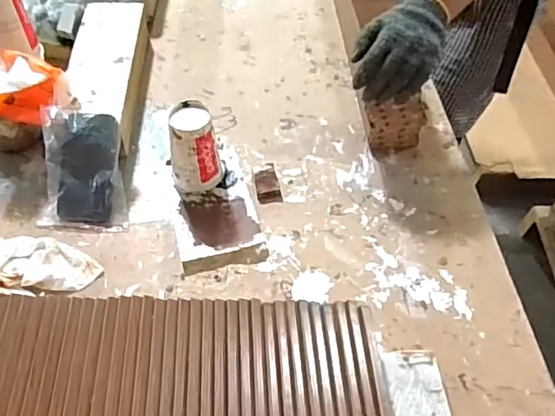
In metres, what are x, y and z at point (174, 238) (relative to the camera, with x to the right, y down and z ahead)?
(-0.155, 0.046, 0.782)

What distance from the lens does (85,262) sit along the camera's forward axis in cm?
74.3

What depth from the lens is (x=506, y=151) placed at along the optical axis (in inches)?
89.38

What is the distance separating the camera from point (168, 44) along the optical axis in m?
1.116

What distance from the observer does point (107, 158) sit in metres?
0.791

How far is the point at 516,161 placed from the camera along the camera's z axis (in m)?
2.236

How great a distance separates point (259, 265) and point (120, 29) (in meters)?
0.563

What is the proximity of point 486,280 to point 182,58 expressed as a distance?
0.710 m

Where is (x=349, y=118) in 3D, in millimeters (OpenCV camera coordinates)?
(125, -157, 972)

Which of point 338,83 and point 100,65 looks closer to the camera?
point 100,65

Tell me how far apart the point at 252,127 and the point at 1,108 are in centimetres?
41.8

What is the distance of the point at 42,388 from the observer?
1.666 feet

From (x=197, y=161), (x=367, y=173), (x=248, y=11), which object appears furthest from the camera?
(x=248, y=11)

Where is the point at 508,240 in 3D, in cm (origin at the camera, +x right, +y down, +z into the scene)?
(85.2, 12.5, 204.8)

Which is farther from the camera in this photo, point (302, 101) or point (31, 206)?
point (302, 101)

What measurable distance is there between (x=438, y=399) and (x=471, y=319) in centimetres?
17.0

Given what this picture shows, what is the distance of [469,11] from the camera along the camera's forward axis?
1203mm

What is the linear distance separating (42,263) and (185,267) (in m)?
0.200

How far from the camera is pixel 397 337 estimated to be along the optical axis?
0.704 m

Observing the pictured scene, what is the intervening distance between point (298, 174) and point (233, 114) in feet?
0.617

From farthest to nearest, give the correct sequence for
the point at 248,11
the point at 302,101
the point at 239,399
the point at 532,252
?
the point at 532,252 → the point at 248,11 → the point at 302,101 → the point at 239,399

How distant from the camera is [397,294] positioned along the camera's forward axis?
0.744 metres
